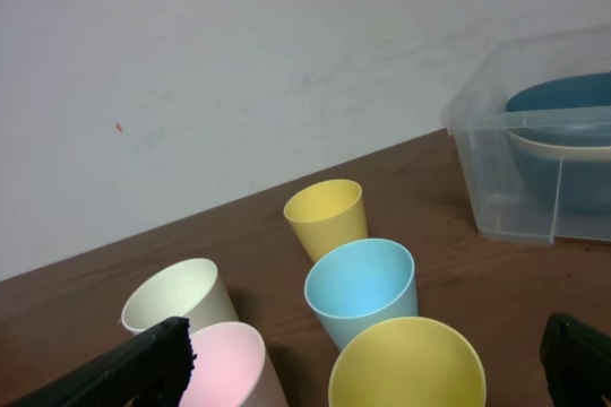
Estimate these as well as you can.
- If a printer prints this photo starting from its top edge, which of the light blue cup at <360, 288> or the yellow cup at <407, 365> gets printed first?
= the light blue cup
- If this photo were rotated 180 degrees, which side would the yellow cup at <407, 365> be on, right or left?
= left
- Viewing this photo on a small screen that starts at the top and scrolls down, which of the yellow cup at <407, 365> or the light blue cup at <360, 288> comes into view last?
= the yellow cup
